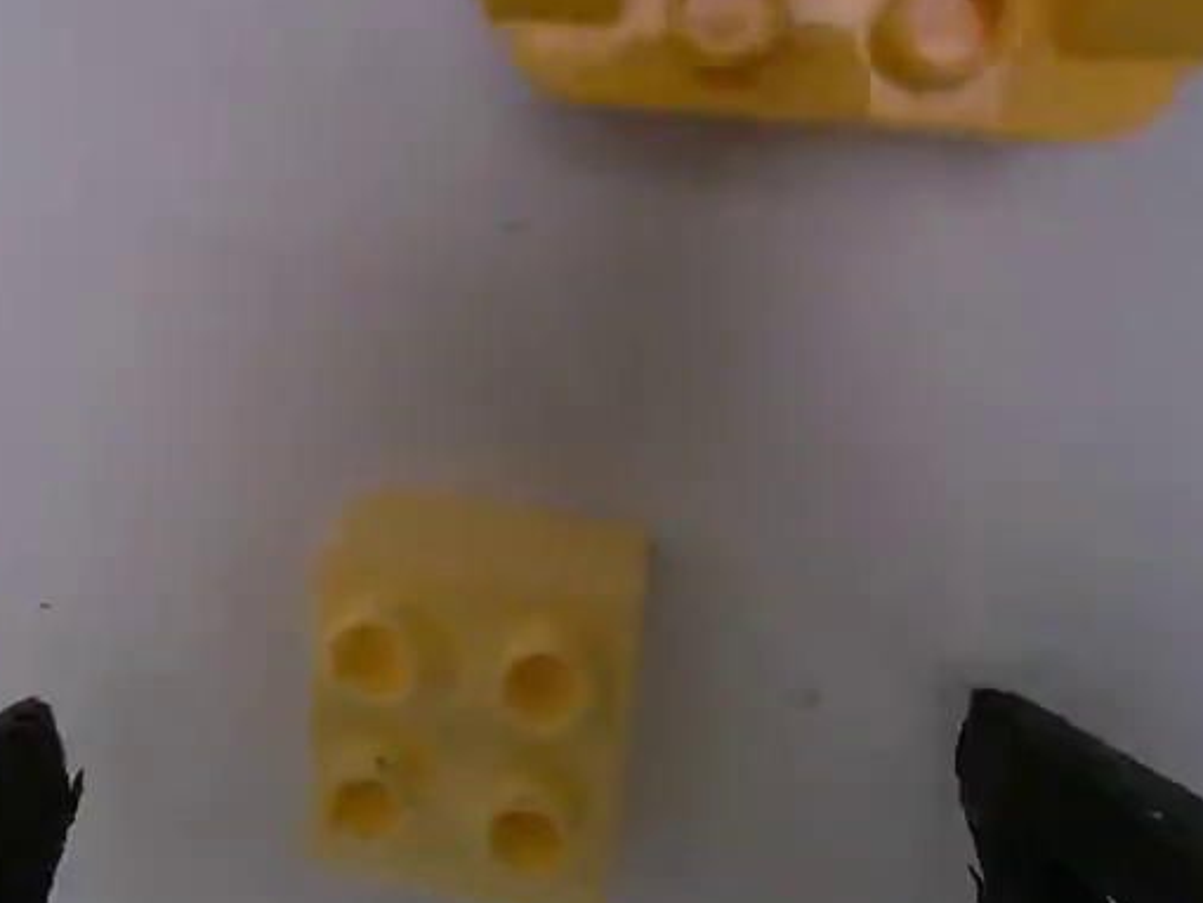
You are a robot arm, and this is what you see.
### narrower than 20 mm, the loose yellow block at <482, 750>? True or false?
false

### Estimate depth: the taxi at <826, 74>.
71 mm

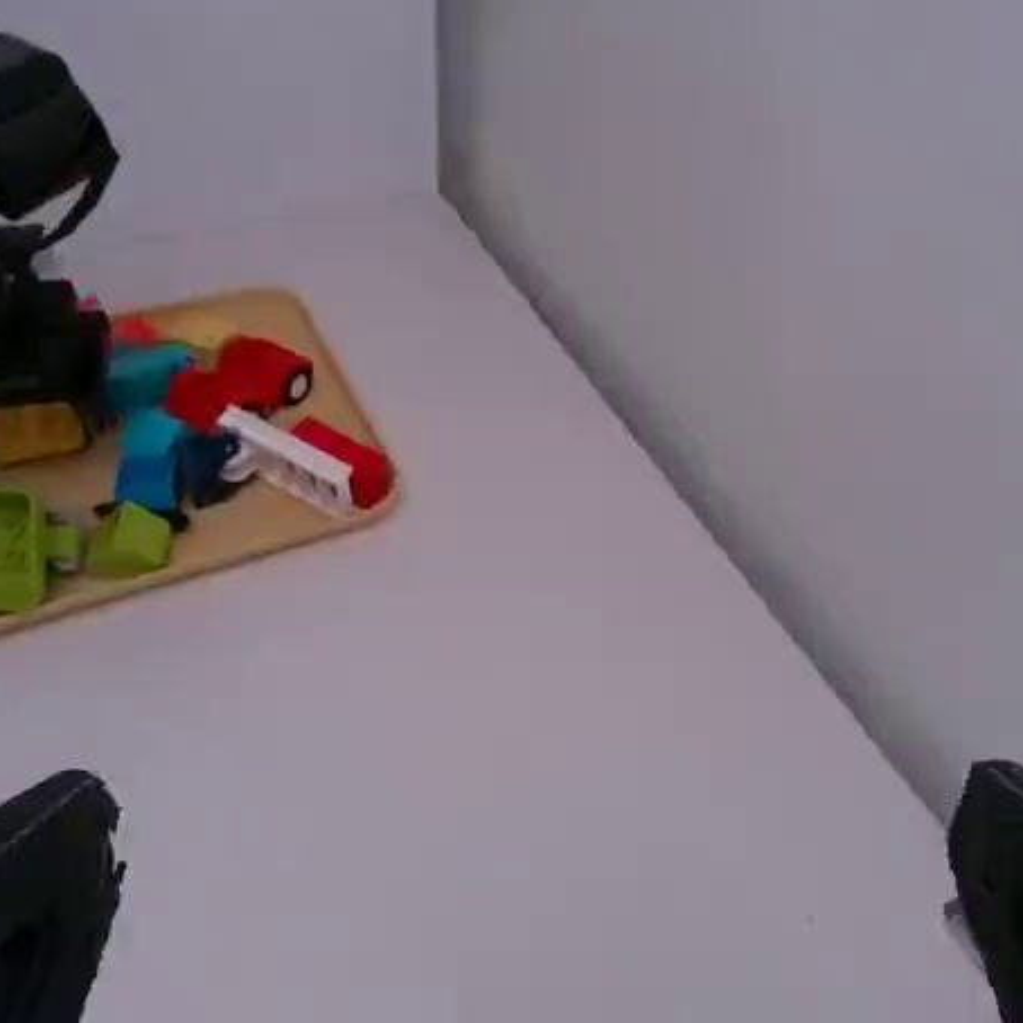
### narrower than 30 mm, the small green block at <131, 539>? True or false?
false

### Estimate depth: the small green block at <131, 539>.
487 mm

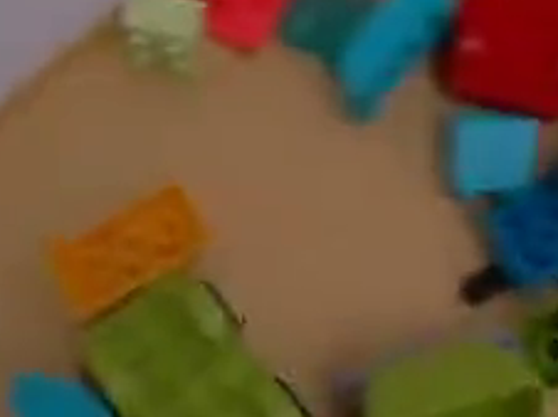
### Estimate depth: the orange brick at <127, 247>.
391 mm

